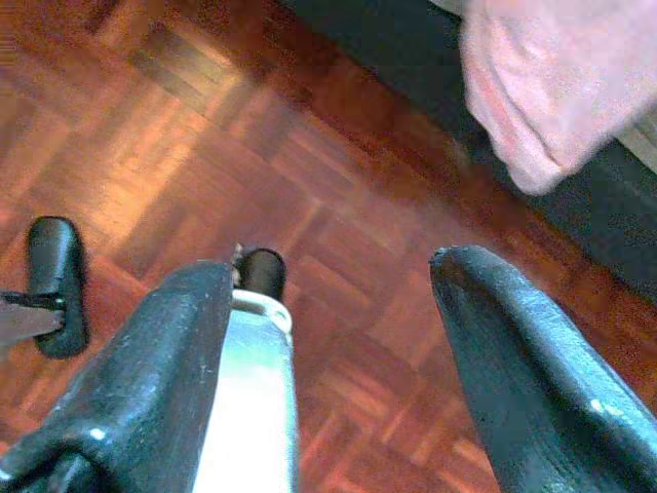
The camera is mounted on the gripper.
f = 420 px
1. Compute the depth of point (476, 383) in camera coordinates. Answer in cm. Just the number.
7.9
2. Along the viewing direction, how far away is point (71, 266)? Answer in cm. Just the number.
56.7
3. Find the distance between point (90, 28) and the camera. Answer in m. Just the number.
0.594
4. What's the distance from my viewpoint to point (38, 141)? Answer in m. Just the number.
0.585
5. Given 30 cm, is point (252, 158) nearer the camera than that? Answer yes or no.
No
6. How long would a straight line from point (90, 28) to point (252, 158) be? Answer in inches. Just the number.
11.7
